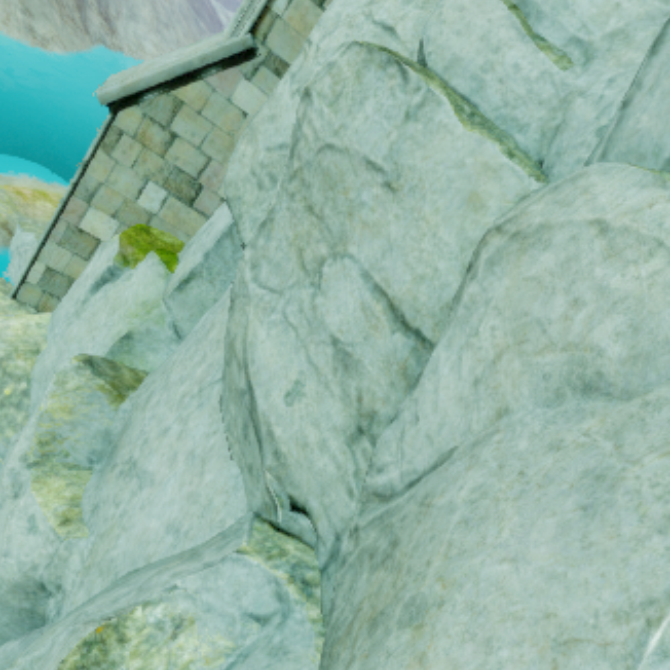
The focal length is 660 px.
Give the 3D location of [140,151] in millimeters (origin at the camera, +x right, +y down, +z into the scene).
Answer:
(-2580, -2449, 10027)

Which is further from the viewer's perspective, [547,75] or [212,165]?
[212,165]

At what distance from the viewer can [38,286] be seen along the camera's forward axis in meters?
11.1

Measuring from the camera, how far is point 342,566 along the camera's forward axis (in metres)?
2.60

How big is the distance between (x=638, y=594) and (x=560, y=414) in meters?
0.80

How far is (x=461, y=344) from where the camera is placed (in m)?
2.58

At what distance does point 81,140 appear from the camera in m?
34.6

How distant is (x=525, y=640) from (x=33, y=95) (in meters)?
35.7

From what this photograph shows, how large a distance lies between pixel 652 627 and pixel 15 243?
22.4 m

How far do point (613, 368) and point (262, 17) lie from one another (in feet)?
27.9

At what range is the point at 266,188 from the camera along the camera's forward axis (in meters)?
5.21

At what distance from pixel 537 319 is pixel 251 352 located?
2245mm

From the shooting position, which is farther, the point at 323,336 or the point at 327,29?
the point at 327,29

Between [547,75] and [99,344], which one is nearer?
[547,75]

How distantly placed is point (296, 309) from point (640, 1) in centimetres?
225

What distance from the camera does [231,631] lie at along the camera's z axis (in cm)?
348

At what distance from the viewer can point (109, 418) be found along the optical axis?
6.48m

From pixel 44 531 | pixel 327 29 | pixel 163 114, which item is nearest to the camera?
pixel 327 29

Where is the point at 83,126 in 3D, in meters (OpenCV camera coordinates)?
(-11.43, -9.44, 34.59)

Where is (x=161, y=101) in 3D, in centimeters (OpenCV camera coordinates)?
(-220, -301, 969)

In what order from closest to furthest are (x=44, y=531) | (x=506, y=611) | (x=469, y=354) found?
(x=506, y=611), (x=469, y=354), (x=44, y=531)

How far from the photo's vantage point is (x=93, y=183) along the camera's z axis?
33.7 feet

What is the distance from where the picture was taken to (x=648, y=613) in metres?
1.21
